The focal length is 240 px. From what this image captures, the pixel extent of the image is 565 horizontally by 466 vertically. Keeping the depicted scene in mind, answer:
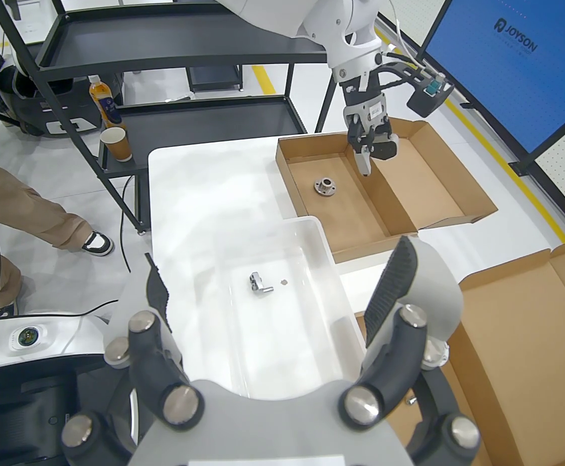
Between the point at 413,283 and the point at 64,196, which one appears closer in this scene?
the point at 413,283

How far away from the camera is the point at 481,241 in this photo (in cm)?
122.4

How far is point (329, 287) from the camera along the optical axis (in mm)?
421

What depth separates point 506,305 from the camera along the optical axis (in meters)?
0.395

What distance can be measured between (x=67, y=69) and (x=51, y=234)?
60.1cm

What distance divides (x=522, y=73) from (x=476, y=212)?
1687 millimetres

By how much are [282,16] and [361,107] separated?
17.0 centimetres

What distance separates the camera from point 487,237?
1.244 metres

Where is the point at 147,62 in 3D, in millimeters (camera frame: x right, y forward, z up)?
(-345, 580, 431)

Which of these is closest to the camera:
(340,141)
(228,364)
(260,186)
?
(228,364)

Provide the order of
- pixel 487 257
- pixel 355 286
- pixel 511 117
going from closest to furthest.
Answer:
1. pixel 355 286
2. pixel 487 257
3. pixel 511 117

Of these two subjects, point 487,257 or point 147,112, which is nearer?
point 147,112

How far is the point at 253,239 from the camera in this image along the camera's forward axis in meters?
0.495

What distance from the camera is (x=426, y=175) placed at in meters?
0.614

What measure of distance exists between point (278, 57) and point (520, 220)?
64.13 inches

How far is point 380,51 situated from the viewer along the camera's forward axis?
0.330m

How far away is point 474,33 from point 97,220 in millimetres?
2675

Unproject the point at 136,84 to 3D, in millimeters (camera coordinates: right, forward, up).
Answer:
(-965, 1509, 967)

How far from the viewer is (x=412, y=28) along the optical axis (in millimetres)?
1973

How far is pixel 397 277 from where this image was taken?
0.088m

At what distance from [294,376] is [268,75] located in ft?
6.459

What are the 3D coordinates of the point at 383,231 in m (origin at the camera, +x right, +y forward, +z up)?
(0.233, 0.557, -0.001)
